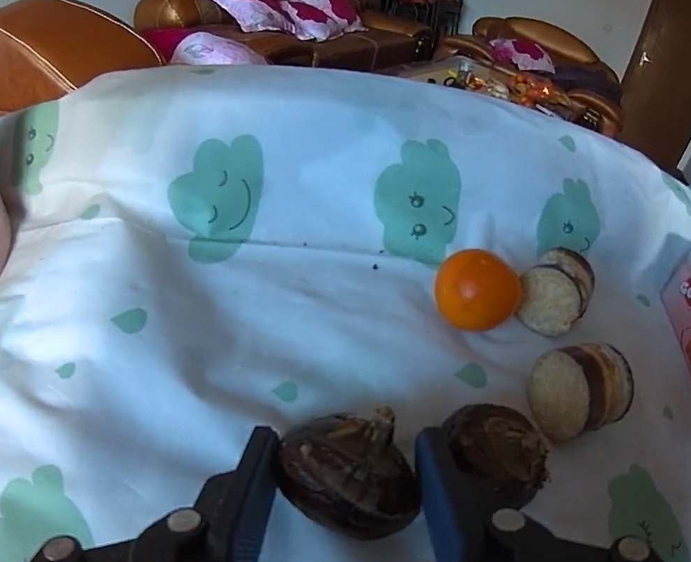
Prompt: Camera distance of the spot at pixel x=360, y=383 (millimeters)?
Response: 147 millimeters

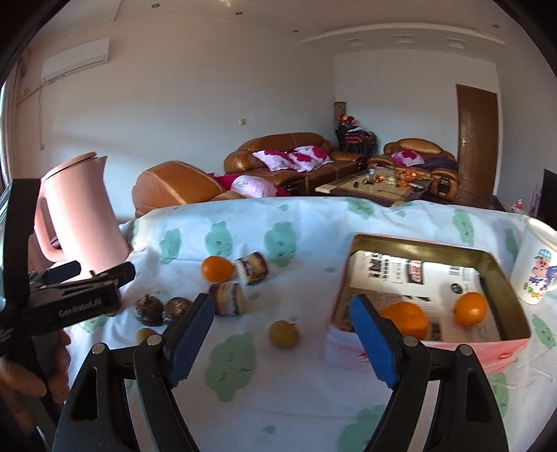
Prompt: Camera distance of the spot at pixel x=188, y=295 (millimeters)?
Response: 239 millimeters

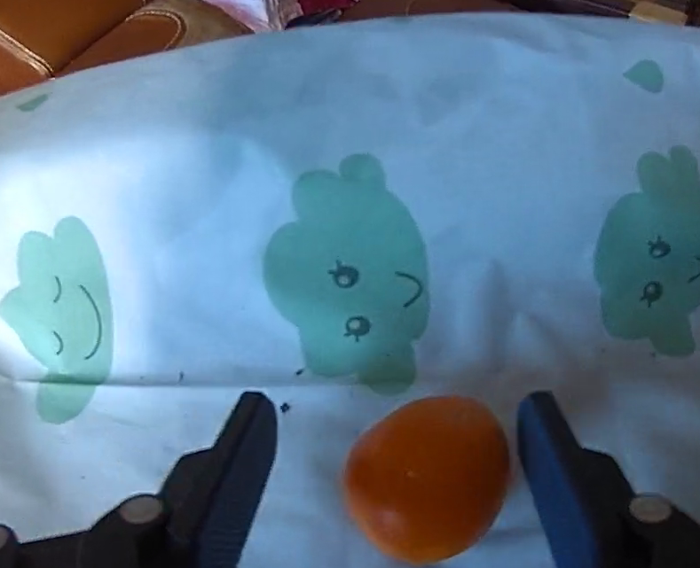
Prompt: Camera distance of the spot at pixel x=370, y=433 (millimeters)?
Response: 112 millimeters

